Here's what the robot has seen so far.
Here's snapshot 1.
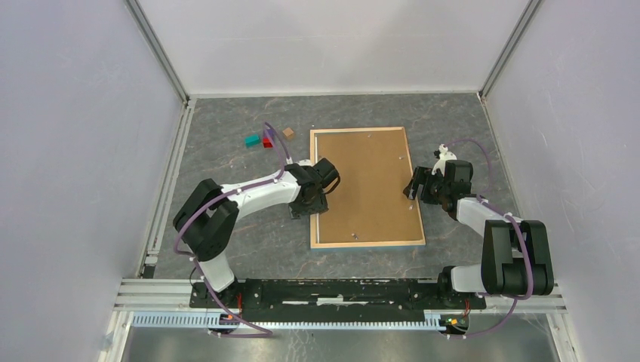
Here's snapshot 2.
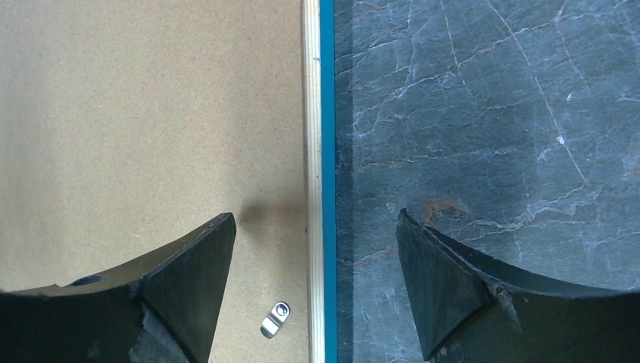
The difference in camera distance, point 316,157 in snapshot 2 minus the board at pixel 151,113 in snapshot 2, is -2.6 centimeters.
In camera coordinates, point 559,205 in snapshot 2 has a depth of 13.2 centimeters.
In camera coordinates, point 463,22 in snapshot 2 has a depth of 13.5 centimeters.
